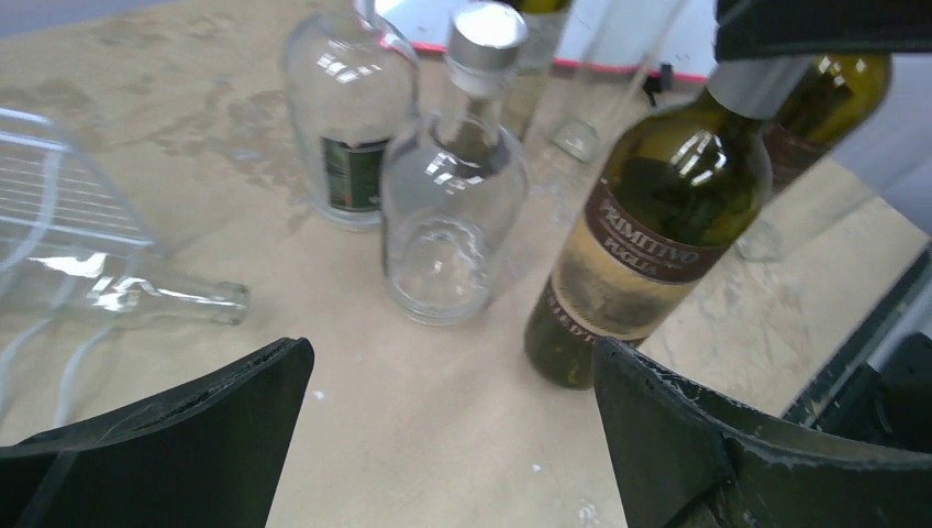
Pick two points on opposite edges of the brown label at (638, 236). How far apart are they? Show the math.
Physical size ≈ 6.7 cm
Edges: (584, 207), (705, 273)
Apparent size = √((705 − 584)² + (273 − 207)²) = 138 px
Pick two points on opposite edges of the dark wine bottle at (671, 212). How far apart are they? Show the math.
Physical size ≈ 6.9 cm
Edges: (608, 157), (720, 255)
Apparent size = √((720 − 608)² + (255 − 157)²) = 149 px
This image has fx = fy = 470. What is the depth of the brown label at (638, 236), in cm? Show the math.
Depth = focal length × physical size / apparent size = 470 × 6.7 / 138 = 22.8 cm
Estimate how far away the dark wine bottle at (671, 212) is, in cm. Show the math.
Depth = focal length × physical size / apparent size = 470 × 6.9 / 149 = 21.8 cm
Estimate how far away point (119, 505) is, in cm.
6.9
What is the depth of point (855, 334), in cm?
44.2
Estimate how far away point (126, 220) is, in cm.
37.4
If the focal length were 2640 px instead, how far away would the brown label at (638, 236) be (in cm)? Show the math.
Depth = focal length × physical size / apparent size = 2640 × 6.7 / 138 = 128.2 cm
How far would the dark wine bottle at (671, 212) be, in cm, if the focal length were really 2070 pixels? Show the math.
Depth = focal length × physical size / apparent size = 2070 × 6.9 / 149 = 95.9 cm
